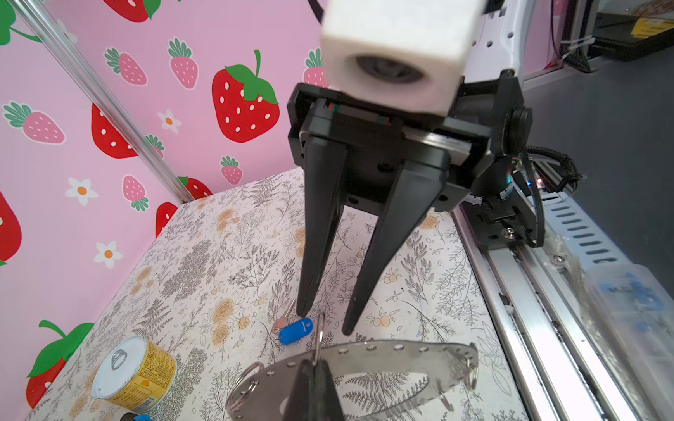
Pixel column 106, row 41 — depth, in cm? 56.8cm
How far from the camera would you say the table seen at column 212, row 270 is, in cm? 48.9cm
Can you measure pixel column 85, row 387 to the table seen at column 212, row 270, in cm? 25.8cm
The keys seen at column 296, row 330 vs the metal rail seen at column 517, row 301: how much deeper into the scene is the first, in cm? 4.7cm
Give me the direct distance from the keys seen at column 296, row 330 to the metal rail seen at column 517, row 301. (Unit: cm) 25.4cm
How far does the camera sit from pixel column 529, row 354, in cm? 25.6cm
